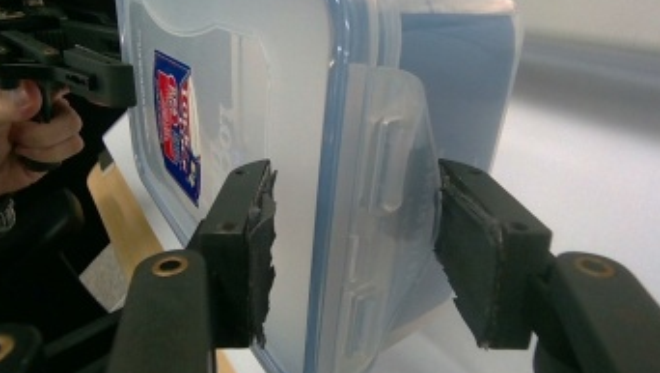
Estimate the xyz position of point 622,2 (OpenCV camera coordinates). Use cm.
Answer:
(15.7, -9.9, 22.4)

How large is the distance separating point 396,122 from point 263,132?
0.168 feet

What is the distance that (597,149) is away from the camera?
0.204 meters

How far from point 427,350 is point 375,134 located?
0.136m

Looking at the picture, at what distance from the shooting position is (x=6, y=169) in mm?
295

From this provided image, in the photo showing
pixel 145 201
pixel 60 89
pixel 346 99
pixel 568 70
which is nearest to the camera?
pixel 346 99

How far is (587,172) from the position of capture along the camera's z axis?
0.657 feet

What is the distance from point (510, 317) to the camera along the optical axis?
0.079m

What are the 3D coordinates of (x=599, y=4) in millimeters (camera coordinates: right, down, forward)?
(149, -101, 231)

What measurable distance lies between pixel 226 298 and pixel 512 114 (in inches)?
8.44

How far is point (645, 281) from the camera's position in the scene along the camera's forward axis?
6.59 inches

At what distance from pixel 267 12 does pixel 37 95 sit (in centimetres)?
22.0

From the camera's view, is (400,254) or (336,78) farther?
(400,254)

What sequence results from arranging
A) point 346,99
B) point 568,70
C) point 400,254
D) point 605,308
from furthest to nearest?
point 568,70 > point 400,254 > point 346,99 > point 605,308

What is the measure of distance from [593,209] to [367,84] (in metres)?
0.154

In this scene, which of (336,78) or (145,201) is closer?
(336,78)

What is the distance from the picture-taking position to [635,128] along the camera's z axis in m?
0.200

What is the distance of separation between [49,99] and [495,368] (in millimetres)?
295

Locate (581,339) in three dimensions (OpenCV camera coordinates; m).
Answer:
(0.035, 0.021, 0.059)

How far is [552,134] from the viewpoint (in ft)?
0.722

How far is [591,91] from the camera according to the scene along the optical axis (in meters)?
0.222

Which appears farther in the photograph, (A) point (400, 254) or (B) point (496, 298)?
(A) point (400, 254)

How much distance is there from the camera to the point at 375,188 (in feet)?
0.316
